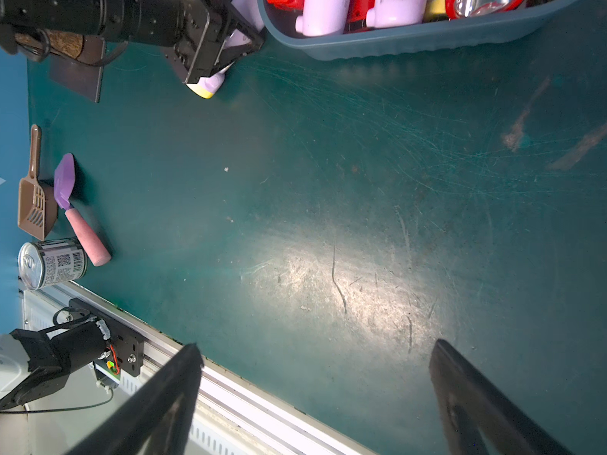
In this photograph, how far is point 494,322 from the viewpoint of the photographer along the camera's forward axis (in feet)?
0.775

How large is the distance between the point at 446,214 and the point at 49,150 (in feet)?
2.209

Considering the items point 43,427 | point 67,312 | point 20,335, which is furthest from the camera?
point 43,427

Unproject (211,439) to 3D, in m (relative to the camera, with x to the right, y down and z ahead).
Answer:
(-0.138, 0.295, 0.397)

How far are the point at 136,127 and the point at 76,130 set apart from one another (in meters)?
0.155

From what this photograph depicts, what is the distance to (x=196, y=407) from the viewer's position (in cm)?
40.1

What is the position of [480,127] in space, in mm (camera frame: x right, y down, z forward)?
(155, -81, 221)

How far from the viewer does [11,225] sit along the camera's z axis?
22.34 inches

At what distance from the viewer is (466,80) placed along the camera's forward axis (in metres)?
0.221

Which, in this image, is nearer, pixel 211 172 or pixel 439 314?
pixel 439 314

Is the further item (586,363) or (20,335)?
(20,335)

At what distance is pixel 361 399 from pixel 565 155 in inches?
11.47

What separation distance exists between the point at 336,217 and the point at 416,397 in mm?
194

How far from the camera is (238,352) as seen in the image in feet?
1.182

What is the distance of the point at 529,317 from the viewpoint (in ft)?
0.739

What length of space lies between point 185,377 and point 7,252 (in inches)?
30.87

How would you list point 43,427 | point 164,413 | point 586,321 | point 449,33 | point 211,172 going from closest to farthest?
point 164,413 → point 449,33 → point 586,321 → point 211,172 → point 43,427

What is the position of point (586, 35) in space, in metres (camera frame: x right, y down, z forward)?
(0.214, -0.135, 0.188)

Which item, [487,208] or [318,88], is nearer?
[487,208]

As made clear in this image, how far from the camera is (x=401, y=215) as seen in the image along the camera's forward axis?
256 mm

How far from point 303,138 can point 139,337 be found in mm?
403

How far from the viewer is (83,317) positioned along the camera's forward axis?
1.509 feet

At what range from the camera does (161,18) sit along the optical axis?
0.211 m
